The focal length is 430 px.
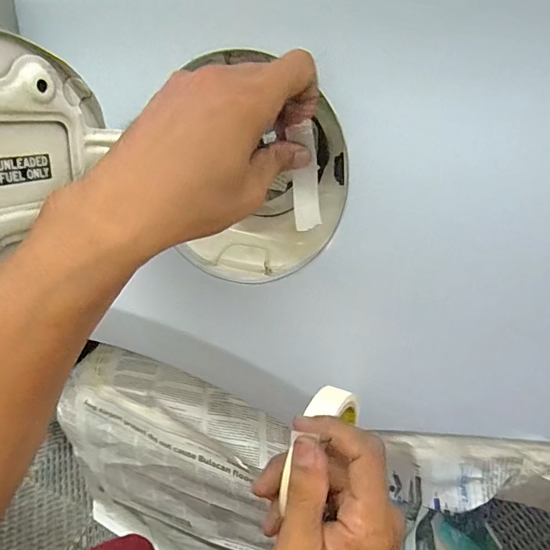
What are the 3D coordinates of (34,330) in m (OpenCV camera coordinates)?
(-0.114, 0.026, 0.203)

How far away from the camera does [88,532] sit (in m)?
0.927

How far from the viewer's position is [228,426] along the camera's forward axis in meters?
0.490

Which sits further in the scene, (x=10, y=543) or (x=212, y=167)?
(x=10, y=543)

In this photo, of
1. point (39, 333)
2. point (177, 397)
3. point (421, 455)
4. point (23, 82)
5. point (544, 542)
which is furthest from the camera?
point (544, 542)

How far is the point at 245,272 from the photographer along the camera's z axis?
35.1 cm

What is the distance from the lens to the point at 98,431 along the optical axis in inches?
24.14

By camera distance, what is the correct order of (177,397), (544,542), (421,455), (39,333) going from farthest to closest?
1. (544,542)
2. (177,397)
3. (421,455)
4. (39,333)

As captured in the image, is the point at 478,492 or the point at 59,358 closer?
the point at 59,358

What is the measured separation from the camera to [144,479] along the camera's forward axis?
2.106 feet

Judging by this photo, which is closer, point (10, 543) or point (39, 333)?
point (39, 333)

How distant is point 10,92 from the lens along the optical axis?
25.6cm

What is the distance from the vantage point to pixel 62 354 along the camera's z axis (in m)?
0.228

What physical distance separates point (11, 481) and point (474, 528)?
68.4 centimetres

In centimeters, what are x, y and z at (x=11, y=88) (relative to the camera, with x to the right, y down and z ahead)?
(-15.8, -11.1, 25.6)

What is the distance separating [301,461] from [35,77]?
0.927ft

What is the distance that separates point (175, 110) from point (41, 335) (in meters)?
0.133

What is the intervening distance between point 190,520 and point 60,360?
540 millimetres

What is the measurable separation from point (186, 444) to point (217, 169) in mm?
413

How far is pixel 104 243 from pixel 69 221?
0.022 m

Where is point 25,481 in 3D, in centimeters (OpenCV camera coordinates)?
(-58.3, 48.2, 100.1)

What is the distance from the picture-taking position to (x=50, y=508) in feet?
3.159

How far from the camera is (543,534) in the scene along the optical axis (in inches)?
34.78
